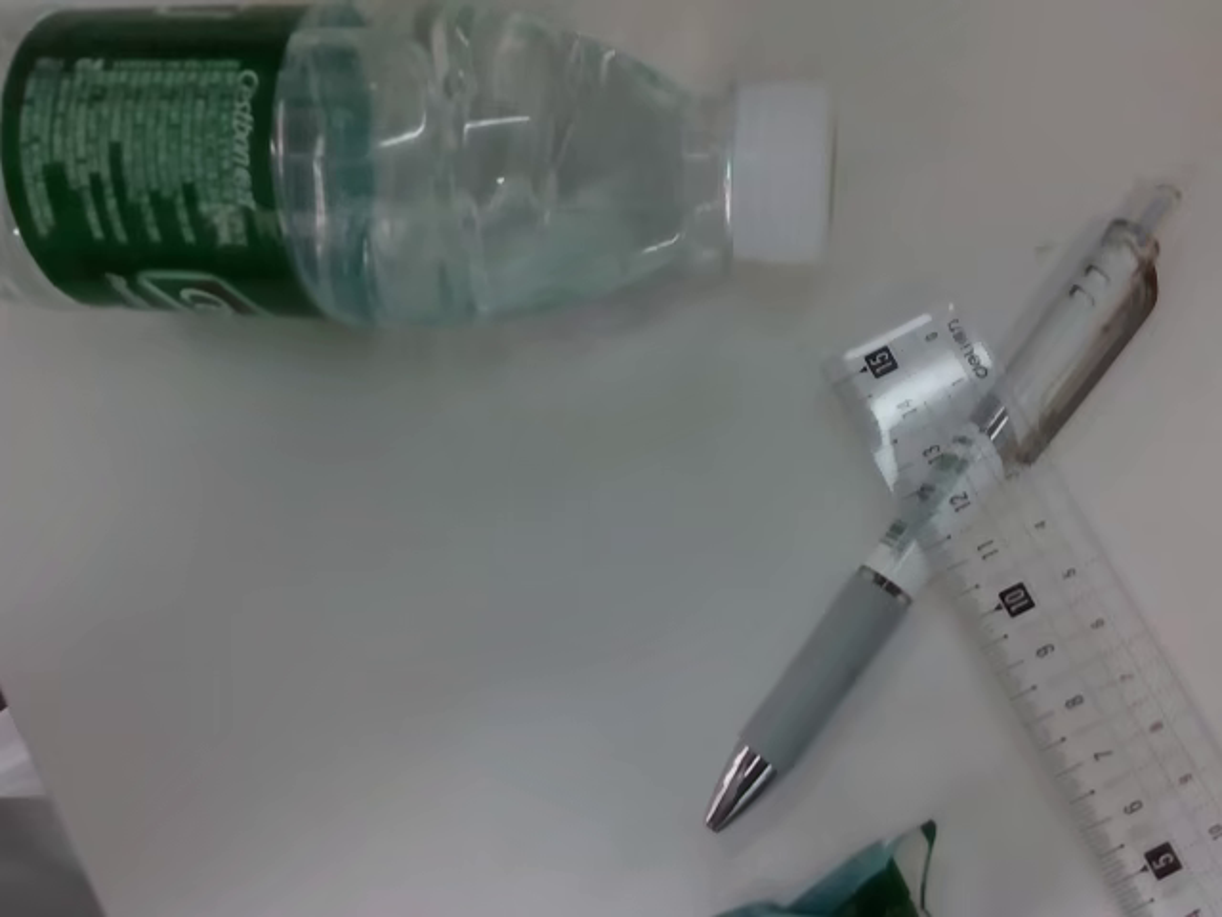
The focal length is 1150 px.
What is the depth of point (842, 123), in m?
0.244
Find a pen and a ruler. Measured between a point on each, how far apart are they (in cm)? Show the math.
Pen: pixel (1079, 333), depth ≈ 21.9 cm
Ruler: pixel (1114, 725), depth ≈ 20.6 cm
Offset across the image ≈ 7.1 cm
Depth offset = 21.9 − 20.6 = 1.3 cm
Total distance = √(offset across the image² + depth offset²) = √(7.1² + 1.3²) = 7.2 cm
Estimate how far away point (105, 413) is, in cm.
25.6
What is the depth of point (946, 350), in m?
0.219
